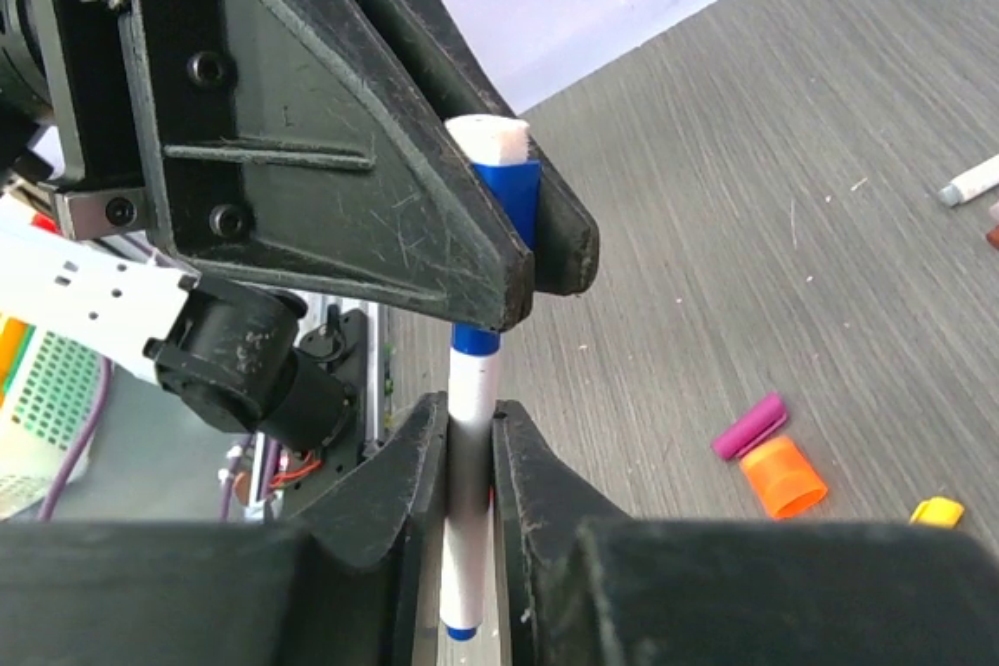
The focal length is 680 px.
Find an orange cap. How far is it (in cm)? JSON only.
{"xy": [786, 483], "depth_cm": 30.4}
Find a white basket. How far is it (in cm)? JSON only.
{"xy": [9, 474], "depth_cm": 63.7}
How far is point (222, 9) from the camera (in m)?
0.130
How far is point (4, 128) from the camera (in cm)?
21.9
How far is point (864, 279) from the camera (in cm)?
34.6
